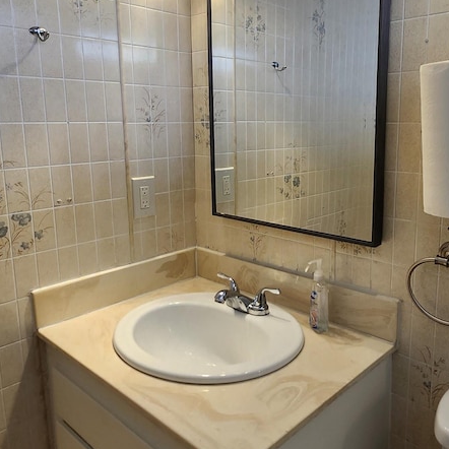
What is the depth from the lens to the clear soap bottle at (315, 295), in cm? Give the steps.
Edges: (315, 259), (320, 332)
Real span parallel to the image plane ≈ 19.4 cm
Span in pixels = √((320 - 315)² + (332 - 259)²) = 73 px
Focal length ≈ 420 px
Distance = focal length × real span / span in pixels = 420 × 19.4 / 73 = 111.6 cm
